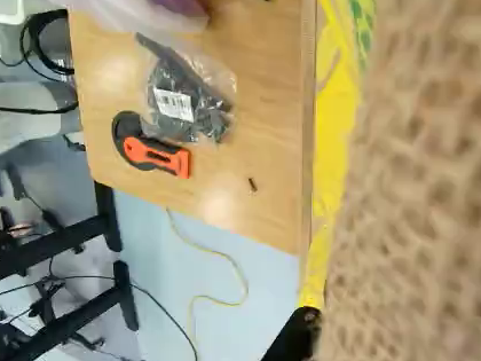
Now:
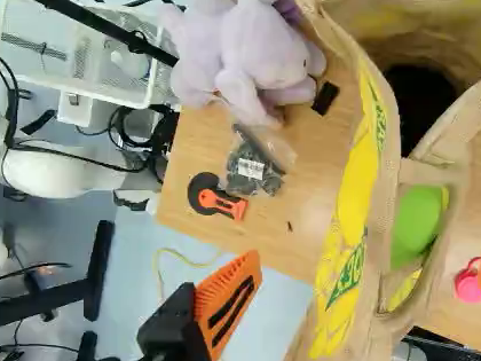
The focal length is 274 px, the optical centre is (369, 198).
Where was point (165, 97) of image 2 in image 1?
[55, 0]
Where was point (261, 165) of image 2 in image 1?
[186, 98]
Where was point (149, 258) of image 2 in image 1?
hidden
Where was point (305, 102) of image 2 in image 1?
out of view
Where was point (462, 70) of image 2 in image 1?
out of view
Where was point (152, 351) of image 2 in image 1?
on the gripper
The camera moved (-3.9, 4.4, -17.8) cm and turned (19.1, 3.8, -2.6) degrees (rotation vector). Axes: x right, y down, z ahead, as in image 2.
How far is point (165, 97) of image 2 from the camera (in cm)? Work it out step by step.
Match in image 1: (55, 0)
Lens distortion: too large to triangulate
Estimated depth ≈ 63.8 cm
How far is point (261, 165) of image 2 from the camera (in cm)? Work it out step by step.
Match in image 1: (186, 98)
Lens distortion: small
Without the rotation = (186, 98) rotated by (-19.1, -3.8, 2.6) degrees = (175, 183)
Shift in x = 175 − 261 = -86 px
Pixels from centre = 175 − 369 = -194 px
Depth = (focal length × move right − pixels from centre × move ahead) ÷ shift = (274 × (-3.9) − (-194) × (-17.8)) ÷ (-86) = (-1068.6 − 3453.2) ÷ (-86) = -4521.8 ÷ (-86) = 52.6 cm
